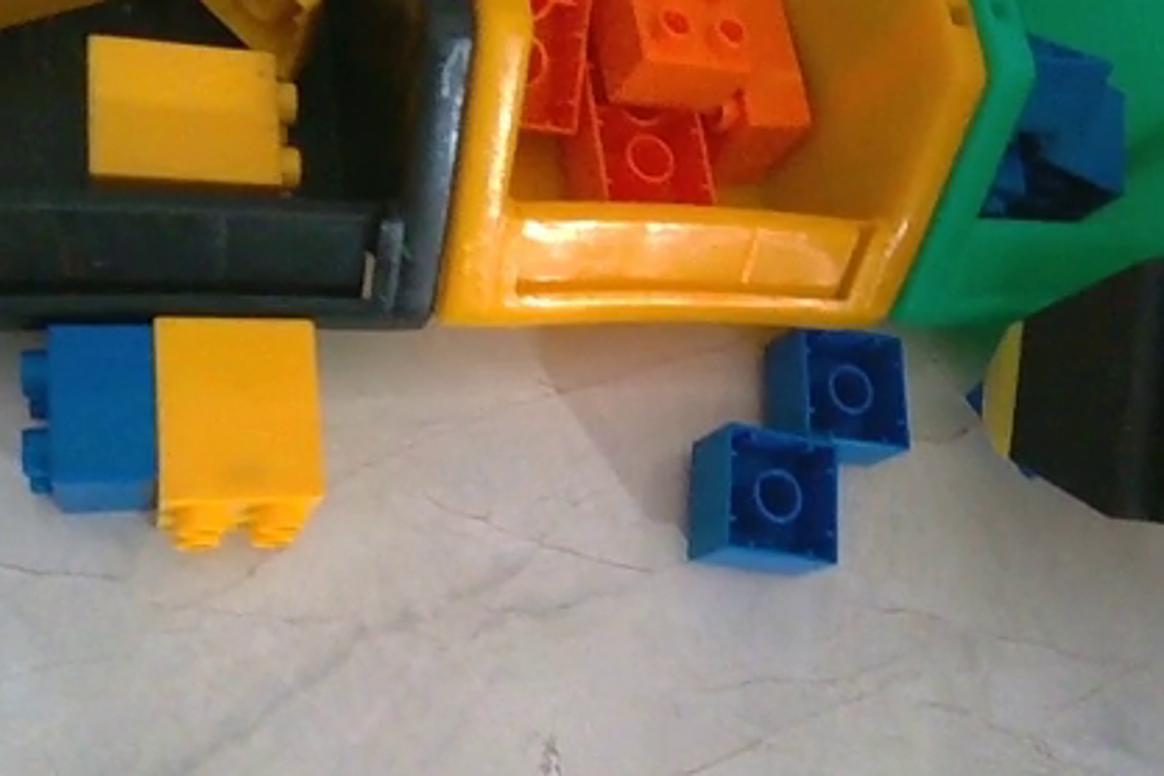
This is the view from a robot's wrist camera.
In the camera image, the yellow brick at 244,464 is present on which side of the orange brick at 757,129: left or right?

left

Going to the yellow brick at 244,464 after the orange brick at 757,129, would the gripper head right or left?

left

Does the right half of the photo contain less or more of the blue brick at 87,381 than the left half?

less

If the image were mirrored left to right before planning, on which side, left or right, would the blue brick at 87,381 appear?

right

